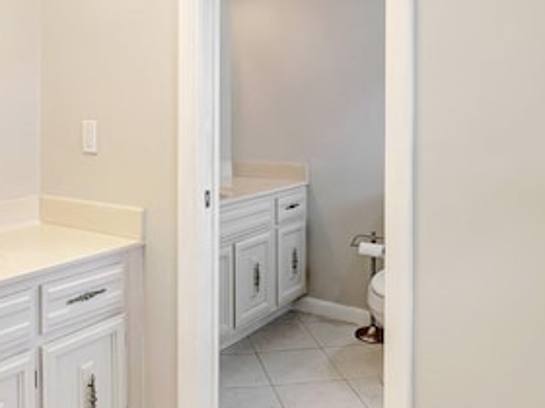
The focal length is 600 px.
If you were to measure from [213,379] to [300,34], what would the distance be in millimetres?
2302

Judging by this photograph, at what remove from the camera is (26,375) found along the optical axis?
174cm

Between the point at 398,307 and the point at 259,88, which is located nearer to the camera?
the point at 398,307

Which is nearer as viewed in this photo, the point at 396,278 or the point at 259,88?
the point at 396,278

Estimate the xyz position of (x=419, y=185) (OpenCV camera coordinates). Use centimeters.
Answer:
(38, -6, 159)

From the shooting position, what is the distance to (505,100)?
146 centimetres

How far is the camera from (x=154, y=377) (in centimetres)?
214

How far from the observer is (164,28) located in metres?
1.95

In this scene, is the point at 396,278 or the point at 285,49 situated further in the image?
the point at 285,49

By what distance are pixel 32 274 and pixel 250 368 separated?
5.18 feet

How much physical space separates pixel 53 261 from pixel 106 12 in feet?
3.00

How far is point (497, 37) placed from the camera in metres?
1.45

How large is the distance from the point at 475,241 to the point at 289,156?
2.32 m

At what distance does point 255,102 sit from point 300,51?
45 cm

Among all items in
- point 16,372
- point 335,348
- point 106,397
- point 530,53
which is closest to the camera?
point 530,53

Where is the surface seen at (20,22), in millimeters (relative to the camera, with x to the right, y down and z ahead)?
(-990, -713, 2193)

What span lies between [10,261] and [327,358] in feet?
6.06

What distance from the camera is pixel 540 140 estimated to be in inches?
56.7

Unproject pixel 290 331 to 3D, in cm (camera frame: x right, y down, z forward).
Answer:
(9, 71, 353)

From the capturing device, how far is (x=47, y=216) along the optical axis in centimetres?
233

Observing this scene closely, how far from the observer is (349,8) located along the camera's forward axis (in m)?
3.48

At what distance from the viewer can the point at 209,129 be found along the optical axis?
1.96 m

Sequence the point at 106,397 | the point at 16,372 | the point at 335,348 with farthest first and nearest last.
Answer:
the point at 335,348, the point at 106,397, the point at 16,372
